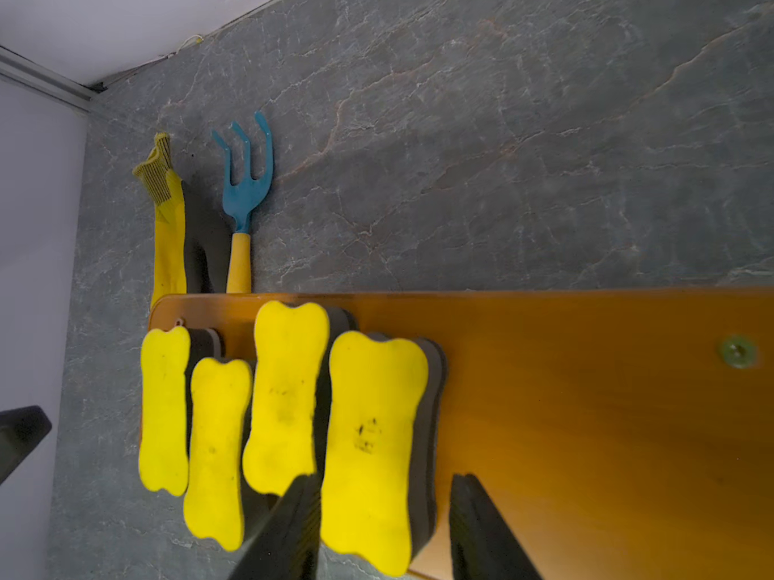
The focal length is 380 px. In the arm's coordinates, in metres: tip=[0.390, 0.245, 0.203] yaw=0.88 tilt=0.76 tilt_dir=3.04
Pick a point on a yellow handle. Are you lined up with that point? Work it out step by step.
Yellow handle: at (240, 245)
Going straight down, the gripper lands at: (437, 459)
Gap right in the image ≈ -0.254 m
Gap up in the image ≈ 0.126 m
Image right, in the arm's axes = (cos(yaw), sin(yaw)) = (cos(0.88), sin(0.88)) = (0.637, 0.771)
Image up, in the arm's axes = (-sin(yaw), cos(yaw)) = (-0.771, 0.637)
Move = gap right × image right + gap up × image up = -0.254 × (0.637, 0.771) + 0.126 × (-0.771, 0.637) = (-0.259, -0.116) m
New position = tip + move = (0.390, 0.245) + (-0.259, -0.116) = (0.131, 0.129) m
Length of the move = √((-0.259)² + (-0.116)²) = 0.284 m
Lined up (within 0.02 m)? 0.284 ≥ 0.02, so no
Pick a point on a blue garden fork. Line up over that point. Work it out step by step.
Blue garden fork: at (244, 196)
Going straight down, the gripper lands at: (437, 459)
Gap right in the image ≈ -0.261 m
Gap up in the image ≈ 0.177 m
Image right, in the arm's axes = (cos(yaw), sin(yaw)) = (cos(0.88), sin(0.88)) = (0.637, 0.771)
Image up, in the arm's axes = (-sin(yaw), cos(yaw)) = (-0.771, 0.637)
Move = gap right × image right + gap up × image up = -0.261 × (0.637, 0.771) + 0.177 × (-0.771, 0.637) = (-0.303, -0.088) m
New position = tip + move = (0.390, 0.245) + (-0.303, -0.088) = (0.087, 0.157) m
Length of the move = √((-0.303)² + (-0.088)²) = 0.316 m
Already lined up (within 0.02 m)? 0.316 ≥ 0.02, so no
